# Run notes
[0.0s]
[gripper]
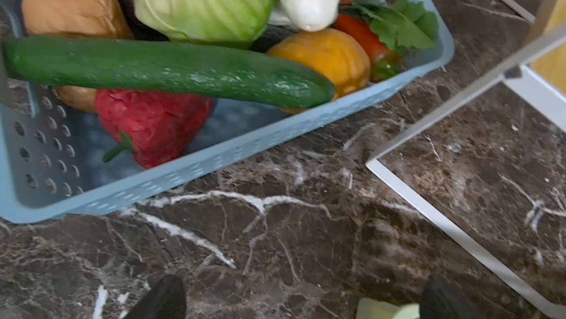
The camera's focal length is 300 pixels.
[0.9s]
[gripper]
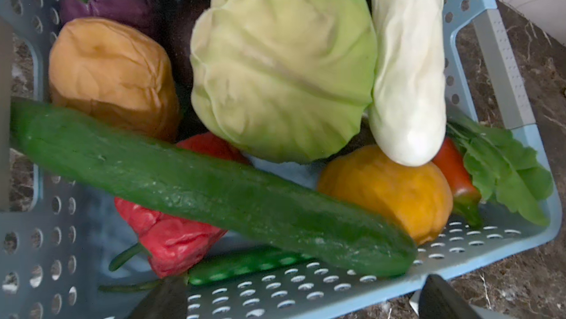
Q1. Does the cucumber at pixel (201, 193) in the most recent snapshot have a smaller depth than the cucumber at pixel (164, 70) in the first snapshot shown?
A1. Yes.

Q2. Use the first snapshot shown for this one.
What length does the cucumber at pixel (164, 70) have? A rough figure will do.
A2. Around 20 cm.

